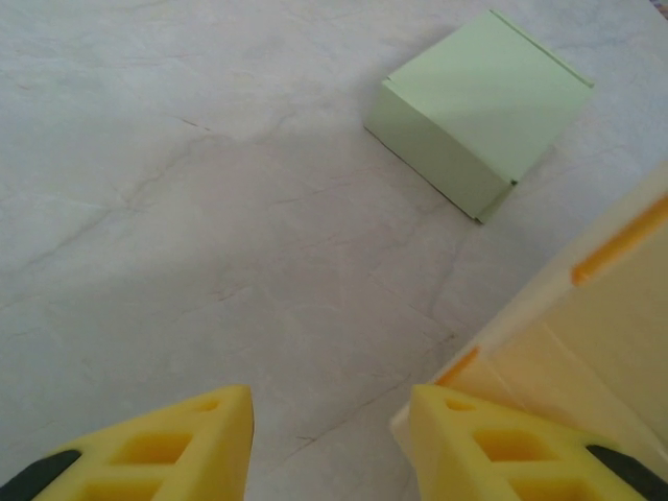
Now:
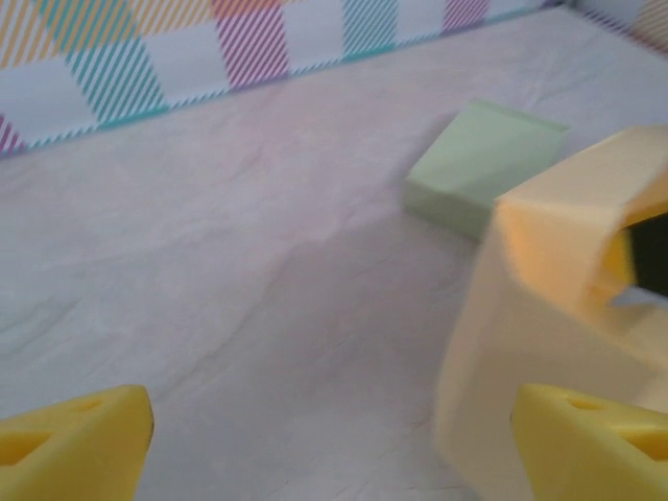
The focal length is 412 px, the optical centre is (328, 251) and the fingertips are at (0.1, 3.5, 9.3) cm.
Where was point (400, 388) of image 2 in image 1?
[297, 382]
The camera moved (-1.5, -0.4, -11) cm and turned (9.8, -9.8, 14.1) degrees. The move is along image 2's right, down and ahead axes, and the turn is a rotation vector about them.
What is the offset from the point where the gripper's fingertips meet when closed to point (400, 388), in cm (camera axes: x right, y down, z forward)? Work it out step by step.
In image 1: (297, 382)
Lens distortion: small
With the camera's turn undone = (297, 382) rotated by (-9.8, 9.8, -14.1) degrees = (412, 461)
Disparity in y = 461 − 388 = 73 px
Pixels from centre = 461 − 251 = 210 px
Depth = (focal length × move down − pixels from centre × move ahead) / disparity = (412 × (-0.4) − 210 × (-11)) / 73 = (-164.8 − (-2310)) / 73 = 2145.2 / 73 = 29.4 cm
Right of the camera = (x − centre x) × depth / focal length = (400 − 328) × 29.4 / 412 = 5.1 cm
Down from the camera = (y − centre y) × depth / focal length = (388 − 251) × 29.4 / 412 = 9.8 cm
From the fingertips = (right, down, depth) − fingertips = (5.1, 9.8, 29.4) − (0.1, 3.5, 9.3) = (5.0, 6.3, 20.1) cm
Between the fingers? no
